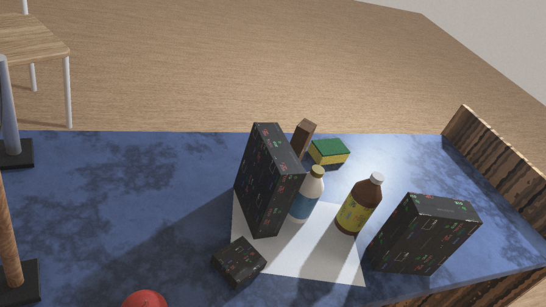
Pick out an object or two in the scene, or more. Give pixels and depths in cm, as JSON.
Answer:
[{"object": "box", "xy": [267, 179], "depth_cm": 75.1}, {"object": "bottle", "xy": [307, 195], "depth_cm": 83.9}]

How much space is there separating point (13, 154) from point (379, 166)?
0.95m

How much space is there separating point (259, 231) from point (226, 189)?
0.509ft

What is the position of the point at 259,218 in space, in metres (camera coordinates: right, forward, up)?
(-0.027, 0.791, -0.136)

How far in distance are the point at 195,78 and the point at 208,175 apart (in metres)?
2.00

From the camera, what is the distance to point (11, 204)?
722mm

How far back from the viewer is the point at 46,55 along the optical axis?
1.71 meters

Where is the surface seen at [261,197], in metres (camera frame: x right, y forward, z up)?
(-0.023, 0.780, -0.090)

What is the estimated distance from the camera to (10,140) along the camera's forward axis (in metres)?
0.76

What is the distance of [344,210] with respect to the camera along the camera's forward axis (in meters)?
0.89

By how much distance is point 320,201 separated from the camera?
976 mm

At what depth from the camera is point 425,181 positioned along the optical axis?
118.3 cm

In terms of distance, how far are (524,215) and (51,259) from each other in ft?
4.20

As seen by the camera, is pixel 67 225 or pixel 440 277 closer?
pixel 67 225

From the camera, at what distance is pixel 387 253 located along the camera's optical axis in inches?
31.92

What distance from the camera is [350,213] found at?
881 mm

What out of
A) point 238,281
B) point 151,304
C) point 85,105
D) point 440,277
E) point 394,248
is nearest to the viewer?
point 151,304

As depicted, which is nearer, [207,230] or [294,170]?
[294,170]
